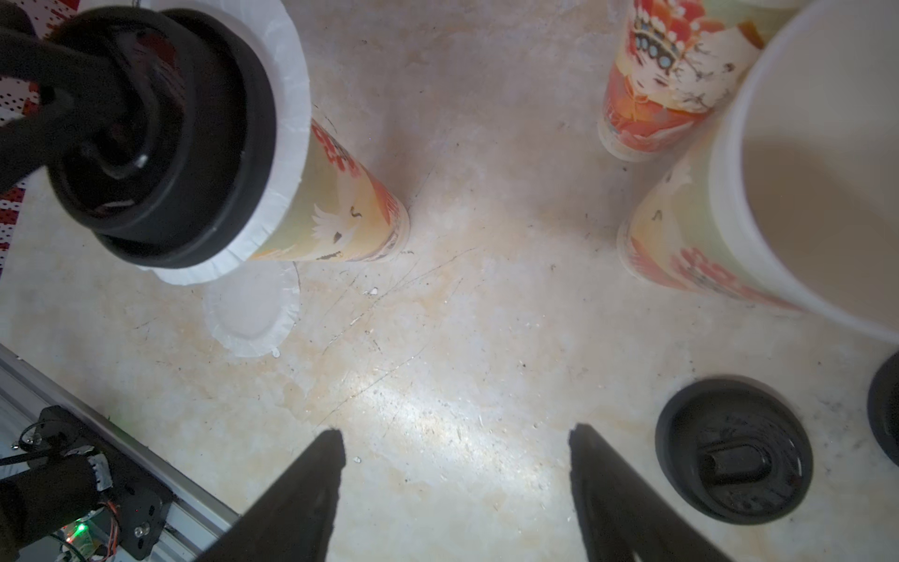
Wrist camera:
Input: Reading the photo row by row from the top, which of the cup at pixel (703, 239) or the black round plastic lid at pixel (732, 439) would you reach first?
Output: The cup.
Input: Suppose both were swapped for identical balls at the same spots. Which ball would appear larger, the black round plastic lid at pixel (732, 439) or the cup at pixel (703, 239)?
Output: The cup.
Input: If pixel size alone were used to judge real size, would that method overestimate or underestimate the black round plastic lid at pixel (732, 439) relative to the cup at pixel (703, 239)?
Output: Underestimate.
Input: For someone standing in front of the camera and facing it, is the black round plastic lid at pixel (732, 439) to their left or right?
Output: Left.
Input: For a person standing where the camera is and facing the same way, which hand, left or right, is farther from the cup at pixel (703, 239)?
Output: Left.
